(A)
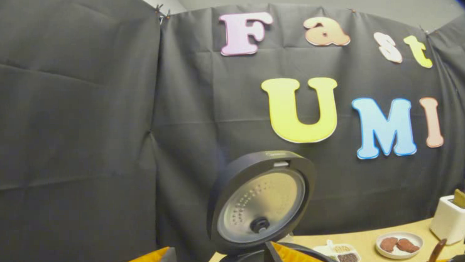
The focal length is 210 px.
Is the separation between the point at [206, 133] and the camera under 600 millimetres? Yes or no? no
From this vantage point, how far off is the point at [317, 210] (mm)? 786
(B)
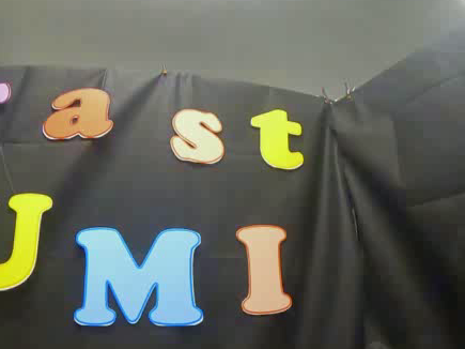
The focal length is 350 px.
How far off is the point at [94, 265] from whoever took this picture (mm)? 902
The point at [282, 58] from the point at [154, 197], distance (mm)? 2530
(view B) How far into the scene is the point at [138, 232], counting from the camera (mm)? 1001
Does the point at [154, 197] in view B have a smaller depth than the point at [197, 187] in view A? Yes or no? no
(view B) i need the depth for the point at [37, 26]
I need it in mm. 2617
